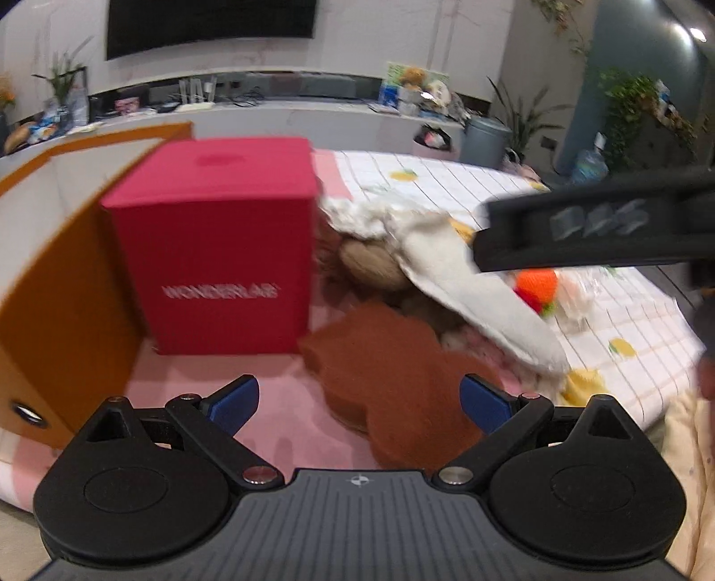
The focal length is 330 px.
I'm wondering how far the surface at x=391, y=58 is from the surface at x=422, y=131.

About 2.0 ft.

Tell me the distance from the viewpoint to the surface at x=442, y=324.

About 0.8 ft.

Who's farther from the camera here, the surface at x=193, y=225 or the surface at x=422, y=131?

The surface at x=422, y=131.

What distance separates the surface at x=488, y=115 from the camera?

About 6.2 ft.

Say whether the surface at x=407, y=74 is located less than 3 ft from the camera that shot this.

No.

